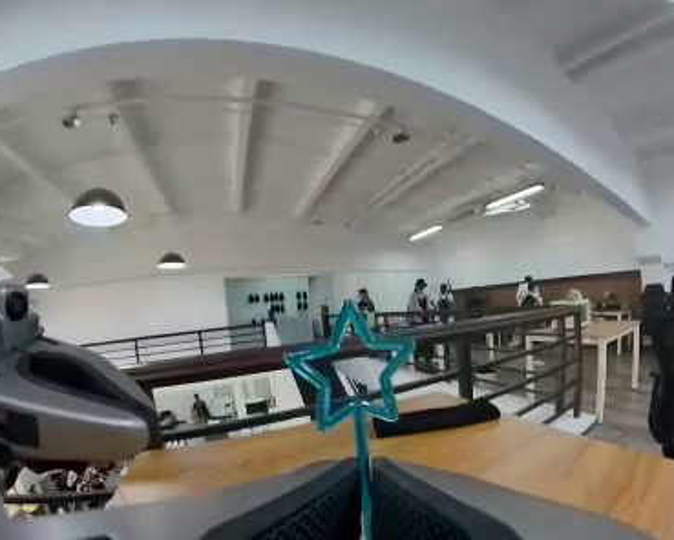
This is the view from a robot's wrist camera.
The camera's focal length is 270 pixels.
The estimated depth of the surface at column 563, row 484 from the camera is 0.29 m.
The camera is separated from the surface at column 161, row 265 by 4.70 m.
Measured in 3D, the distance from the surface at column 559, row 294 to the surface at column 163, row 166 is 7.35 m.
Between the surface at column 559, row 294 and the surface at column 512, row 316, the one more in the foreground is the surface at column 512, row 316.
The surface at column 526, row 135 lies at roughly 1.50 m from the camera.
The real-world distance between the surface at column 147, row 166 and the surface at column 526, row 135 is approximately 4.75 m.
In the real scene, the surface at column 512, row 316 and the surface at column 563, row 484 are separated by 1.17 m, point to point.
